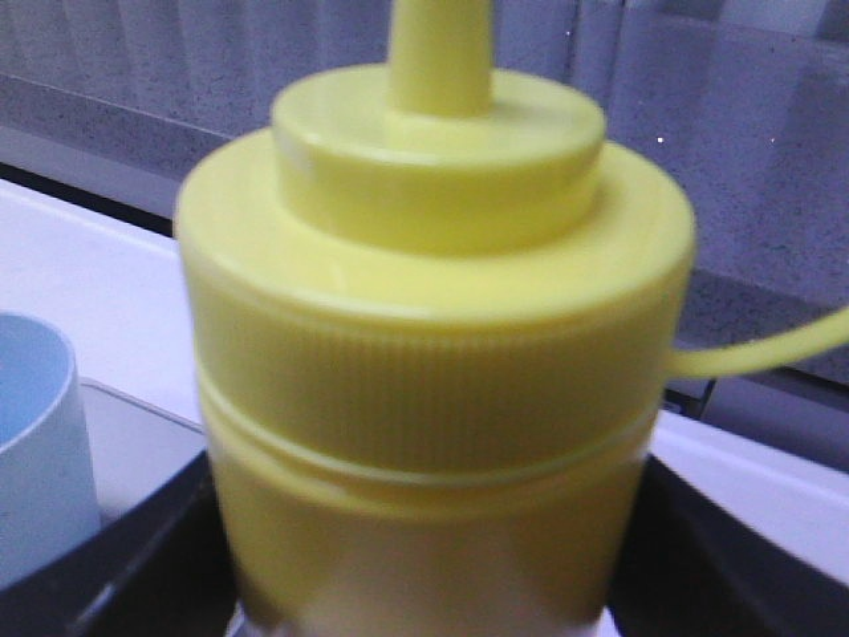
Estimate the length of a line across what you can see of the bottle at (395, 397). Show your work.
Actual size ≈ 7.0 cm
Edges: (239, 578), (615, 145)
Size in pixels = sqrt((615 - 239)^2 + (578 - 145)^2) = 573 px
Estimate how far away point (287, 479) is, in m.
0.070
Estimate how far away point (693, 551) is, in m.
0.080
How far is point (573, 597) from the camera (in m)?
0.067
